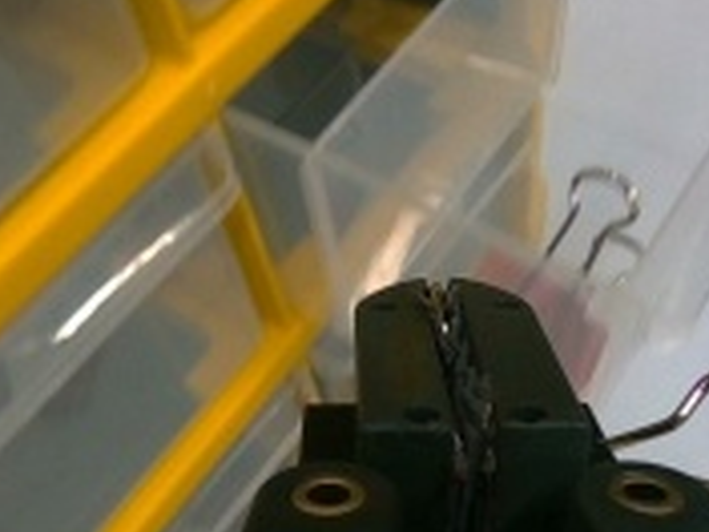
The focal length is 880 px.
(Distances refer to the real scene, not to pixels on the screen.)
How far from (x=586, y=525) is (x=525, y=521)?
0.011 meters

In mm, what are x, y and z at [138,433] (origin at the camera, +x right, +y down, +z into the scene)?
(-53, 41, 212)

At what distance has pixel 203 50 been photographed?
17.4cm

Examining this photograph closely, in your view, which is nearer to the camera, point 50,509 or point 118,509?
point 50,509

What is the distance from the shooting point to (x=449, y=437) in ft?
0.268

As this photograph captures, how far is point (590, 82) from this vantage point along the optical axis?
272 millimetres

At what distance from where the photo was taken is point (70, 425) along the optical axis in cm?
18.9

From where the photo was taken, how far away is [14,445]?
176 millimetres

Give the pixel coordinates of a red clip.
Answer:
[578, 324]

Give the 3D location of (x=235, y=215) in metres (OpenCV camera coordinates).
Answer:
(-0.028, -0.011, 0.206)

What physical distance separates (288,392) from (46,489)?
0.079 metres

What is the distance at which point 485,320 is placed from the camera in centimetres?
10.9

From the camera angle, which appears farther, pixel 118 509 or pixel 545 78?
pixel 545 78

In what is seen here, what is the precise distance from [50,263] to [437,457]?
0.098 metres

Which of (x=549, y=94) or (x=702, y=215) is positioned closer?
(x=702, y=215)

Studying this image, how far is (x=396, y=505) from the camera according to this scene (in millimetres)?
72

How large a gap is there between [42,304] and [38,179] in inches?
0.88

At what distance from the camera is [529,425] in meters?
0.081
